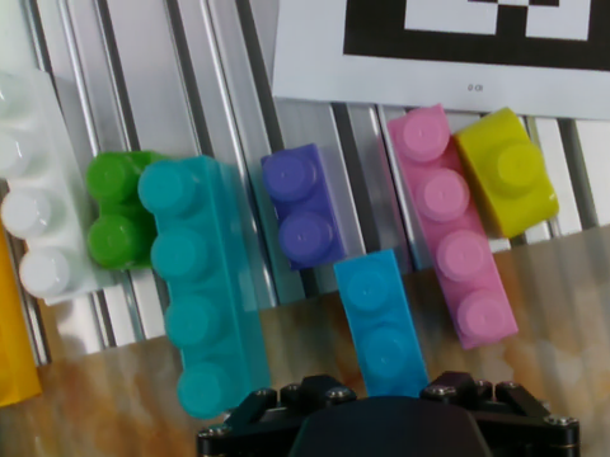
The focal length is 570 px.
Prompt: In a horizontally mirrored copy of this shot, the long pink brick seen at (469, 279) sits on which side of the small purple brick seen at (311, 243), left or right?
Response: left

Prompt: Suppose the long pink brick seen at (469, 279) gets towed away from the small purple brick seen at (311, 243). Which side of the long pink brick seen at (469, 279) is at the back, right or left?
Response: left

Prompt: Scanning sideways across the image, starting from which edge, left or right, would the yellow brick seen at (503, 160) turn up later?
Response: left

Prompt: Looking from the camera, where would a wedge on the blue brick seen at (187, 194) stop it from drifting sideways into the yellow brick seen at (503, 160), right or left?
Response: right

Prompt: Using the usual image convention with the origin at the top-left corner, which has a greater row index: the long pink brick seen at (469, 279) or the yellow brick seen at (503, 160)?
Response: the long pink brick

